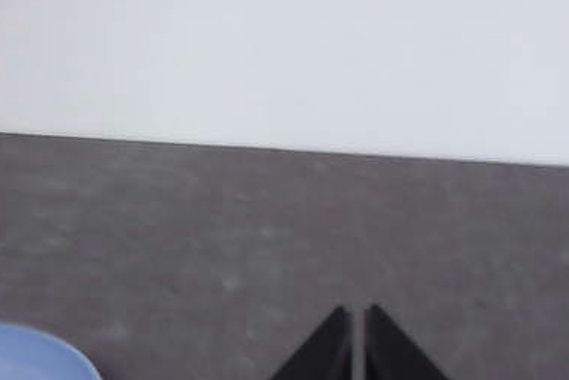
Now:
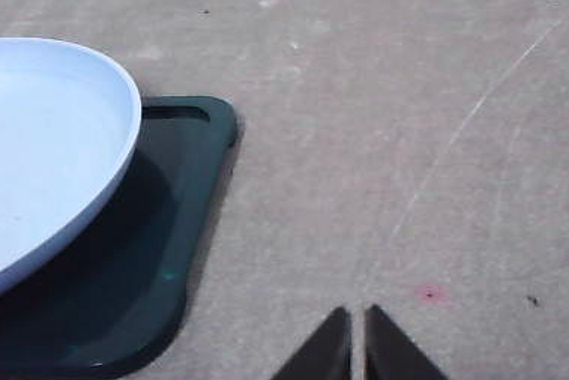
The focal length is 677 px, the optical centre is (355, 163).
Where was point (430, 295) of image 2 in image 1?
out of view
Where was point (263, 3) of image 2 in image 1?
[226, 285]
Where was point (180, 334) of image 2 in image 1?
out of view
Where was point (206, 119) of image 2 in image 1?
out of view
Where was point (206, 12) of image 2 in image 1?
[173, 290]
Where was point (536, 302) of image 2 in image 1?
out of view
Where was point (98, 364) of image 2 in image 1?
out of view
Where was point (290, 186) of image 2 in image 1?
out of view
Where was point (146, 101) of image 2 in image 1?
out of view
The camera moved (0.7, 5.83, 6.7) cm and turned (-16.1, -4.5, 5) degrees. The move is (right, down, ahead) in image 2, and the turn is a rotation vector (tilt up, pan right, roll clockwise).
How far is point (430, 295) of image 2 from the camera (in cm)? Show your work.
In image 1: out of view, so can't triangulate
Depth ≈ 25.2 cm
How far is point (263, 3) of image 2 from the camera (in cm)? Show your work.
In image 1: (226, 285)
Lens distortion: small
Without the rotation = (226, 285) rotated by (16.1, 4.5, -5) degrees = (285, 101)
Parallax in y = 101 - 3 = 98 px
Pixels from centre = 101 - 163 = -62 px
Depth = (focal length × move down - pixels from centre × move ahead) / parallax = (677 × 5.83 - (-62) × 6.7) / 98 = (3946.91 - (-415.4)) / 98 = 4362.31 / 98 = 44.5 cm
